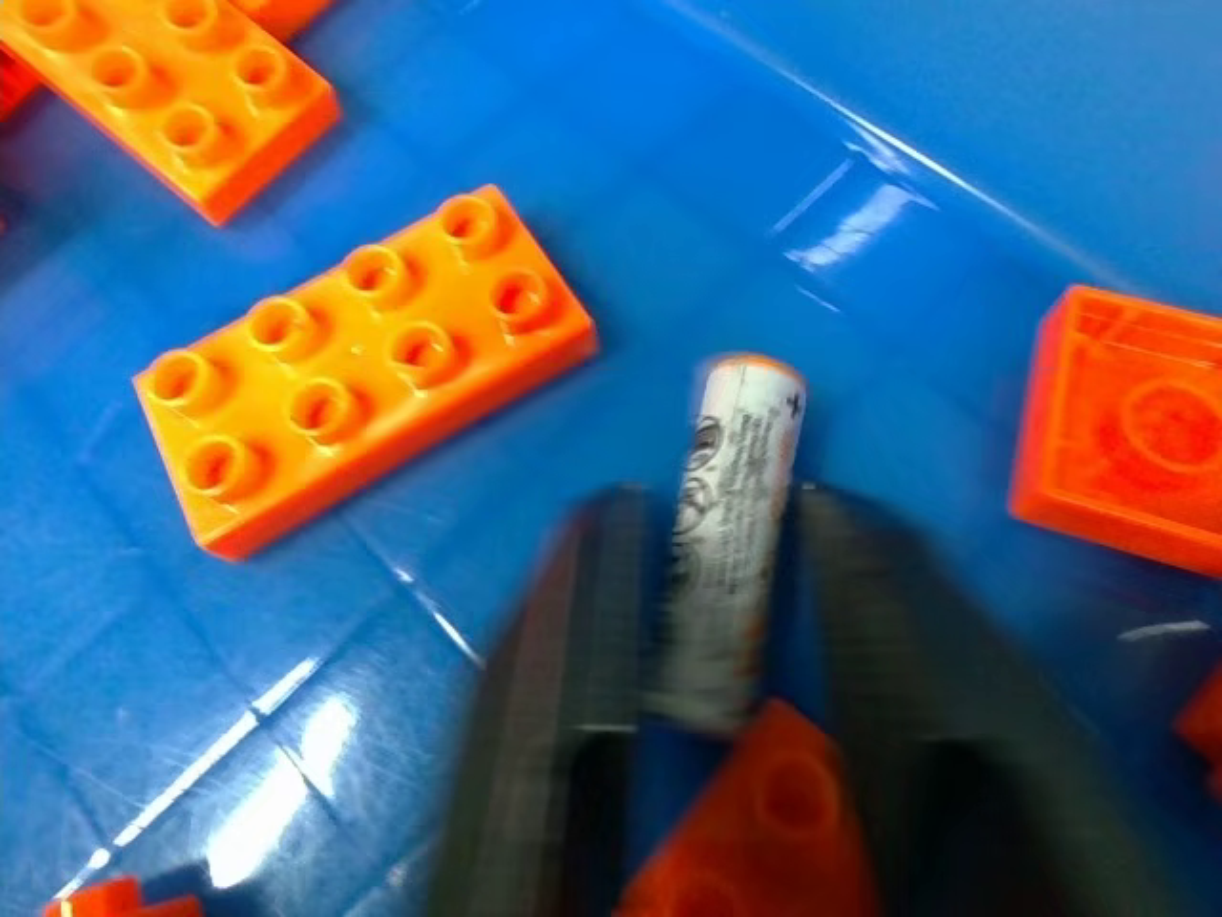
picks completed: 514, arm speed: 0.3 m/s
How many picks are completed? 514 picks have been completed.
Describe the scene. A white cylindrical battery with dark printing lies between two dark gripper fingers on a shiny blue surface. Several bright orange toy building bricks are scattered around it, some cut off by the edges of the view. Light reflects off the glossy surface in a few places.
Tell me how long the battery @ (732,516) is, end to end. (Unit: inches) 1.9 inches end to end.
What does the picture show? It shows a gripper positioned around a small white battery, with orange toy bricks spread over a glossy blue surface.
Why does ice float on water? Ice floats because it is less dense than liquid water.
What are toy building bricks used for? They are clicked together to build models and structures in play.
